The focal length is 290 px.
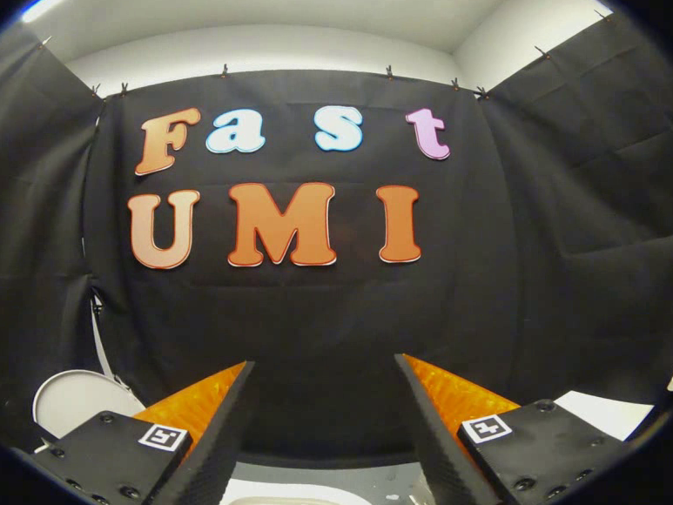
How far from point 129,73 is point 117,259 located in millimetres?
1615

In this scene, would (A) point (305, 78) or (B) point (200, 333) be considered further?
(A) point (305, 78)

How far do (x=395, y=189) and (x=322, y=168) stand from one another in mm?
290

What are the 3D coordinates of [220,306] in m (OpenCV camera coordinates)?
(-0.408, 0.223, 0.937)

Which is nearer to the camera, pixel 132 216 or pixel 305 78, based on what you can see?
pixel 132 216

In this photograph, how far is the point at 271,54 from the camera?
1.585 metres

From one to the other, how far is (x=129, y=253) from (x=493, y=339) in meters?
1.535

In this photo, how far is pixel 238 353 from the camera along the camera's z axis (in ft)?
3.090

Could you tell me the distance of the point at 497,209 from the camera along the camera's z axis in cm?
108.2

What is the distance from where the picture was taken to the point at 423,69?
1.947m

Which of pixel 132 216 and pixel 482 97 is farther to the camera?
pixel 482 97

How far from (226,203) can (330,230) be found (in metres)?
0.390

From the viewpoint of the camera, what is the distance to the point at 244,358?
0.943 m

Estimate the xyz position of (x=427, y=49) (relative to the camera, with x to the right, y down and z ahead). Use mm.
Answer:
(951, -2322, 2036)

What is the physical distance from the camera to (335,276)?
3.213ft

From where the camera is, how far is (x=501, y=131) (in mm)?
1132

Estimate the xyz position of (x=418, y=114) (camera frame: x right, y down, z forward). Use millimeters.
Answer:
(386, -728, 1140)

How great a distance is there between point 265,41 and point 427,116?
1.591m

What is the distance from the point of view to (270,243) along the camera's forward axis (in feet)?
3.141

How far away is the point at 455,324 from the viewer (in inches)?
40.06

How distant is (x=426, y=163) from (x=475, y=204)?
28.7cm
